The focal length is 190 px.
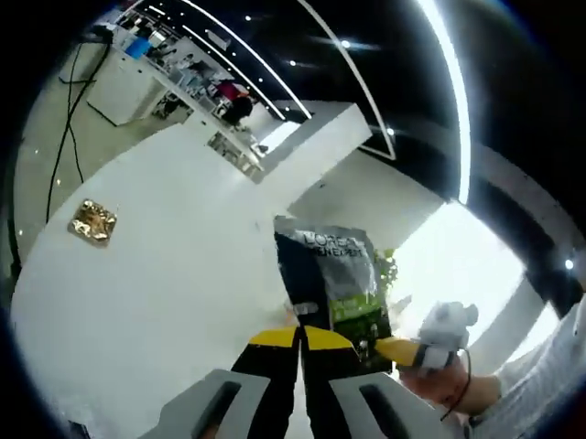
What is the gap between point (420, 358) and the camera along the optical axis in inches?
5.53

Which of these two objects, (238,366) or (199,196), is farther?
(199,196)

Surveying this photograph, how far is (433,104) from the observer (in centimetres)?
139.5

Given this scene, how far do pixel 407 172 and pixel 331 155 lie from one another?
126.5 centimetres

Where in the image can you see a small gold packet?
(93, 221)

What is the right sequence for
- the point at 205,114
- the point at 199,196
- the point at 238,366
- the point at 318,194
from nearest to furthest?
the point at 238,366 < the point at 199,196 < the point at 205,114 < the point at 318,194

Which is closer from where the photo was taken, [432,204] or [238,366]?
[238,366]

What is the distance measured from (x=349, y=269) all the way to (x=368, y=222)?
2.75 metres

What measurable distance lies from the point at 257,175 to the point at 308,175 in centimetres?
77.6

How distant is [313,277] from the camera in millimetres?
149

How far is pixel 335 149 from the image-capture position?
108.19 inches

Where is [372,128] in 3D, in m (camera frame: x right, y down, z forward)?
(1.229, -1.934, 2.850)

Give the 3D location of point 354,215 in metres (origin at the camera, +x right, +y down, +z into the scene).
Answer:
(0.813, -0.357, 2.909)

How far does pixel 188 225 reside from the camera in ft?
1.01

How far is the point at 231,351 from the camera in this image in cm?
19.6

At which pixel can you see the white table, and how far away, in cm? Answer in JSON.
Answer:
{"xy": [164, 248], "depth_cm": 22.3}

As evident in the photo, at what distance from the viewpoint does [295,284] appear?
14.4 cm

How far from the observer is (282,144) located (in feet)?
9.42

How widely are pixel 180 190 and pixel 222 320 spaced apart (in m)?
0.30
